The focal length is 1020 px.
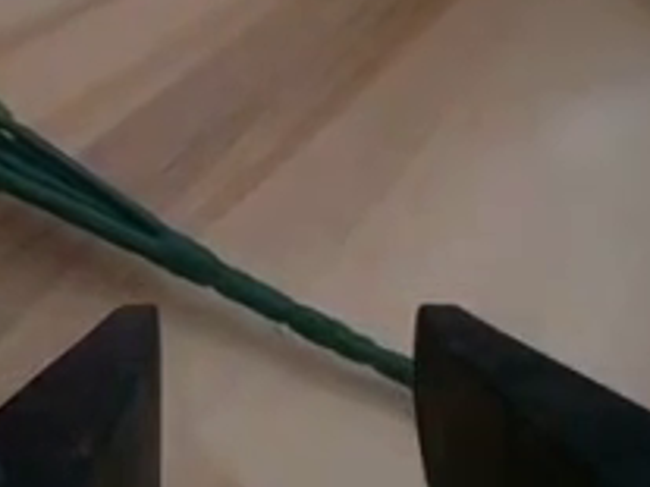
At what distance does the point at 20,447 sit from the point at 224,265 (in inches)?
4.28

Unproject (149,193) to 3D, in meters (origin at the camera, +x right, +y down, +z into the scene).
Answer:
(-0.032, -0.009, 0.183)

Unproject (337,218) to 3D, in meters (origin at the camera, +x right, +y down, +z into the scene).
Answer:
(0.002, -0.005, 0.208)

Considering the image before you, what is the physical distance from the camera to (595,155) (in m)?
0.277

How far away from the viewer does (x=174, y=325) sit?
171 mm

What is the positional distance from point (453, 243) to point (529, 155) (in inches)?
1.83

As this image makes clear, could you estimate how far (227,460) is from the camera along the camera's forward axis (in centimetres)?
16.4

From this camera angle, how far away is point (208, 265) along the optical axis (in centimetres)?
17.6

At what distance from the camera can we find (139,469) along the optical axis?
0.092 metres

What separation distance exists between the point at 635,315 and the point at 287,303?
0.102 meters

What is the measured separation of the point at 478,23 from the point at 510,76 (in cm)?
1.9

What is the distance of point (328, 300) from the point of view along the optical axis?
195 millimetres

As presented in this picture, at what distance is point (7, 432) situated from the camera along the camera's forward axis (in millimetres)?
73

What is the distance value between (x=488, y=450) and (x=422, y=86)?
6.77 inches

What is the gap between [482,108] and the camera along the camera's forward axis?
25.9 cm

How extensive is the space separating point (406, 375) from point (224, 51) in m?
0.078

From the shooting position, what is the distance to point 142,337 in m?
0.095

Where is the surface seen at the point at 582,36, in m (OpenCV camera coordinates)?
(0.075, -0.062, 0.310)
